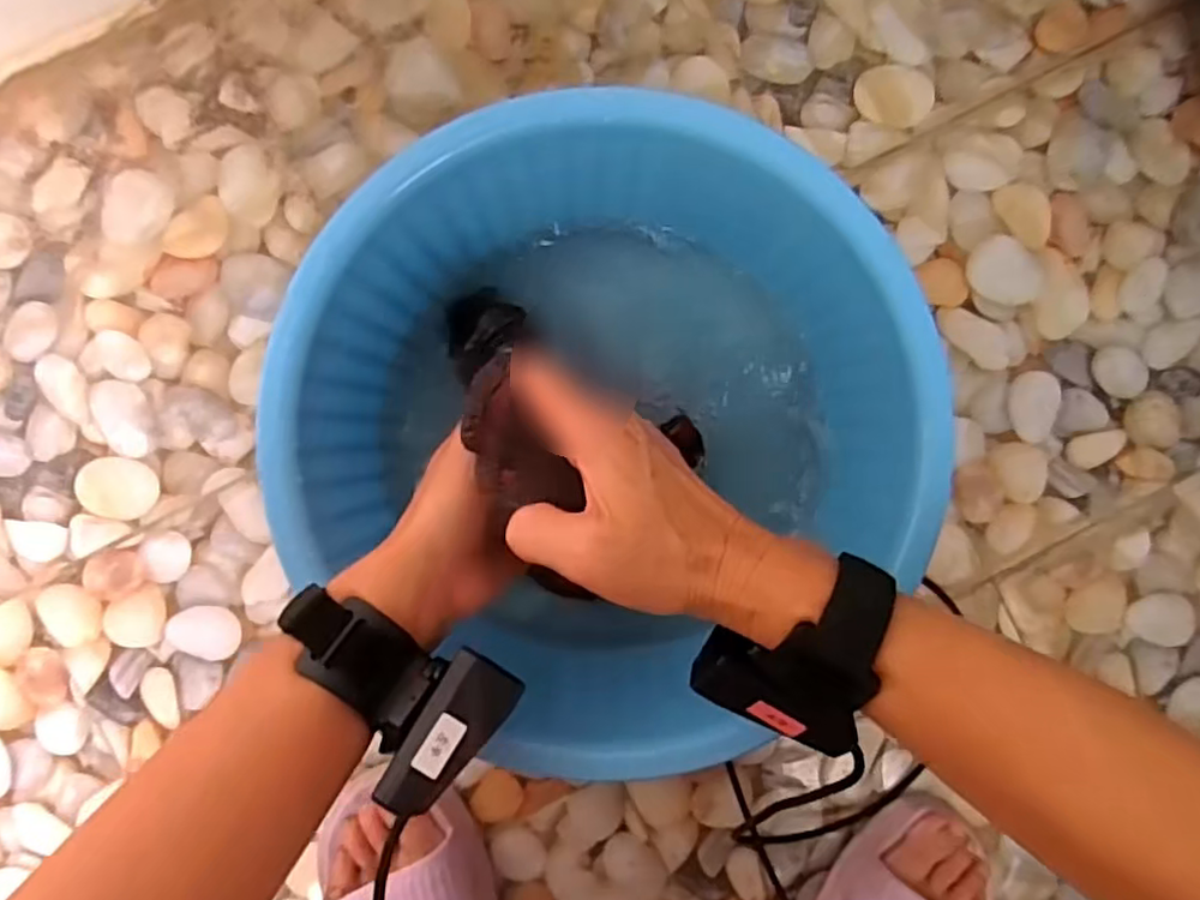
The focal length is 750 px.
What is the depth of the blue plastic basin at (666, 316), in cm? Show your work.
Endpoints: (257, 435), (956, 435)
True span ≈ 40.9 cm
Span in the image = 956 − 257 = 699 px
Distance = focal length × true span ÷ span in the image = 750 × 40.9 ÷ 699 = 43.9 cm
